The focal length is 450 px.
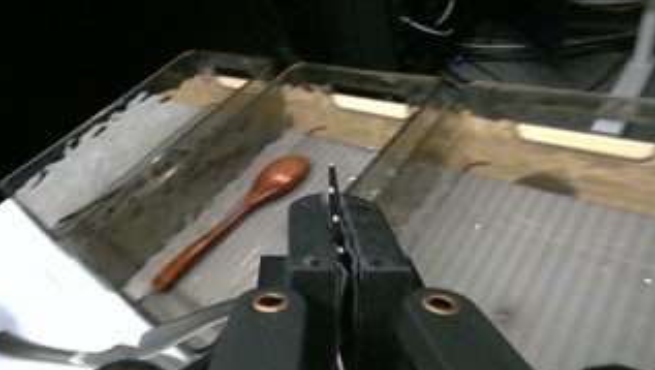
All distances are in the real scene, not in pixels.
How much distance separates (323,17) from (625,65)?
3.087 ft

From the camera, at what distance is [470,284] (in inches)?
11.80

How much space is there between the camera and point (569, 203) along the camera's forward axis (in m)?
0.329

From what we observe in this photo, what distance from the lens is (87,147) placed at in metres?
0.465

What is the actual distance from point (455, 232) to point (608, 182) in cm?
10.4

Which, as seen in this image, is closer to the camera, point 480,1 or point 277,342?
point 277,342

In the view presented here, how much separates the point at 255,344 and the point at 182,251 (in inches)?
13.79

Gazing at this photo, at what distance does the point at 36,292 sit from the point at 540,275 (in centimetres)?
42.1

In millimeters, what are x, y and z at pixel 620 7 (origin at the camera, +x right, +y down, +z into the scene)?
(1026, -625, 1694)

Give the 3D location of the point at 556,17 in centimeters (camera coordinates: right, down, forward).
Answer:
(64.1, -47.1, 133.8)

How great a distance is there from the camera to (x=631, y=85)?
1.371m

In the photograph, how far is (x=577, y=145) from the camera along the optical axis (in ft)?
1.058

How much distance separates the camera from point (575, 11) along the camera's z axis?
1.768 m

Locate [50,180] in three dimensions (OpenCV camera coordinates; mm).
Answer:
(-287, -5, 439)

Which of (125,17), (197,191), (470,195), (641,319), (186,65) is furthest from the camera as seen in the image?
(125,17)

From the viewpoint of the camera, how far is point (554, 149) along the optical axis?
0.334m

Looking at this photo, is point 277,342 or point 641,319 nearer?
point 277,342

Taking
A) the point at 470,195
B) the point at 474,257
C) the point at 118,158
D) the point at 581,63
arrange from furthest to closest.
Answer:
the point at 581,63 → the point at 118,158 → the point at 470,195 → the point at 474,257

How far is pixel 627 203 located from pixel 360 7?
1202 millimetres

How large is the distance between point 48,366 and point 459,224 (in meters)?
0.335

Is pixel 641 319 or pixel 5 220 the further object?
pixel 5 220

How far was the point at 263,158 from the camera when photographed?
1.492 feet

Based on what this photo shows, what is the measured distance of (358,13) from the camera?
54.91 inches
